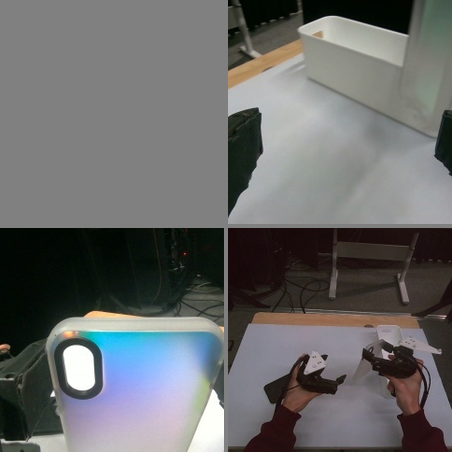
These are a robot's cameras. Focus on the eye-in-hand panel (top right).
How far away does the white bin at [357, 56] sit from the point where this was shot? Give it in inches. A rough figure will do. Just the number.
11
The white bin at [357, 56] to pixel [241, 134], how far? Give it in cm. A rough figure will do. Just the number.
24
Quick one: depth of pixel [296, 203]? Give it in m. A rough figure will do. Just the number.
0.22
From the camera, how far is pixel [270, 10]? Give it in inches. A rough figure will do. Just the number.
87
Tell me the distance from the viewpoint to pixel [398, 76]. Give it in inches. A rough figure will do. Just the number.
10
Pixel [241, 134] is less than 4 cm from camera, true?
No.
